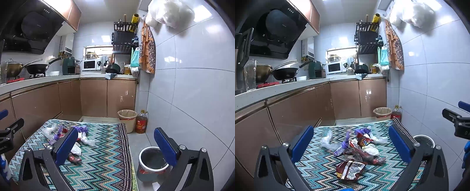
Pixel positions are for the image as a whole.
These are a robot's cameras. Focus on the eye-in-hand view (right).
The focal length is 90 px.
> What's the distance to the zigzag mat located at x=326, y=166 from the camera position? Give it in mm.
About 281 millimetres from the camera.
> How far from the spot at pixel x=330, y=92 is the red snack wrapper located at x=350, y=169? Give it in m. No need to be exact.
Straight line: 1.21 metres.
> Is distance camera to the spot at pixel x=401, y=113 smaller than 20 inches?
no
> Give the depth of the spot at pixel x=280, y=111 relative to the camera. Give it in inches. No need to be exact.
Approximately 13 inches.
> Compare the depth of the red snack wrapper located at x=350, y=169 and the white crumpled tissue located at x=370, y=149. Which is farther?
The white crumpled tissue, by depth.
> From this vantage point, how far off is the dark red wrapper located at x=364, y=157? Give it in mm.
The dark red wrapper located at x=364, y=157 sits about 289 millimetres away.
